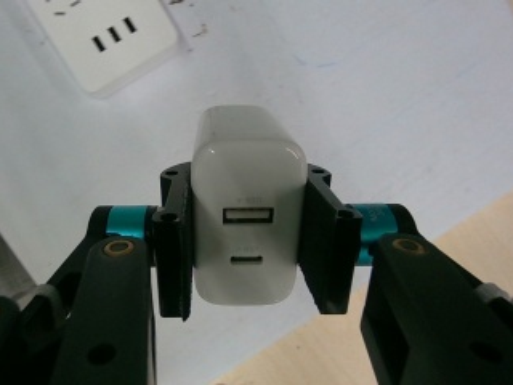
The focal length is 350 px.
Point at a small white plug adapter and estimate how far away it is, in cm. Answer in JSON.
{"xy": [249, 164], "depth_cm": 9.3}
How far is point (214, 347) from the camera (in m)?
0.325
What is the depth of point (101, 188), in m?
0.306
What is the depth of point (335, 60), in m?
0.312
